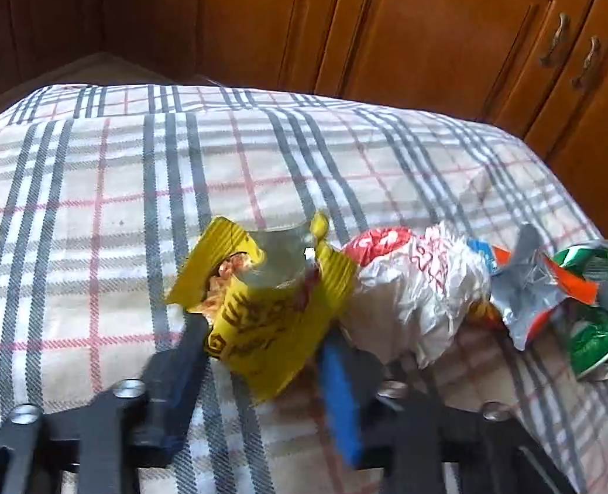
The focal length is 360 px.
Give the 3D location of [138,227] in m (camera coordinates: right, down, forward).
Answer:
(-0.075, -0.009, 0.154)

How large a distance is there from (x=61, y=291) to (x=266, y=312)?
94 millimetres

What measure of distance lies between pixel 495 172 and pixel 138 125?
0.256m

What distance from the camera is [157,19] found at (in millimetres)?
867

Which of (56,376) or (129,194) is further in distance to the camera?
(129,194)

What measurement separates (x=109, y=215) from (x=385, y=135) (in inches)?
7.27

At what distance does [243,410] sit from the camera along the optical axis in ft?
0.390

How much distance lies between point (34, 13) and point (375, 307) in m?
1.302

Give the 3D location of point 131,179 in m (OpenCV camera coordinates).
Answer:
(-0.088, -0.035, 0.169)

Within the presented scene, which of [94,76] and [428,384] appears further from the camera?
[94,76]

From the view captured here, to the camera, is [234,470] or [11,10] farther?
[11,10]

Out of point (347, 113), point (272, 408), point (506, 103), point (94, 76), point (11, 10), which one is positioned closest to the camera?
point (272, 408)

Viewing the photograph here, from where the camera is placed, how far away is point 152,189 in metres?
0.168

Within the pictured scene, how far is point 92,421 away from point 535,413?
18.9 cm

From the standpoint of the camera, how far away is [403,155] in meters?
0.233

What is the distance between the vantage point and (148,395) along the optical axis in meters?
0.073

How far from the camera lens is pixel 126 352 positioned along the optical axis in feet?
0.389

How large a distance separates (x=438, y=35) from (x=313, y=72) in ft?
1.006

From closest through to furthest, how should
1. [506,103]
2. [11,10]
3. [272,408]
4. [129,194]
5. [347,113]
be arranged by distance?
1. [272,408]
2. [129,194]
3. [347,113]
4. [506,103]
5. [11,10]

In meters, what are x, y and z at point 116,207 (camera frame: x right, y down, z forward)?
(-0.090, -0.019, 0.156)

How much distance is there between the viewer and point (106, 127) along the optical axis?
184 mm

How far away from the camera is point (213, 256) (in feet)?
0.358

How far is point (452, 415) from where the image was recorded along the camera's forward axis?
74 mm
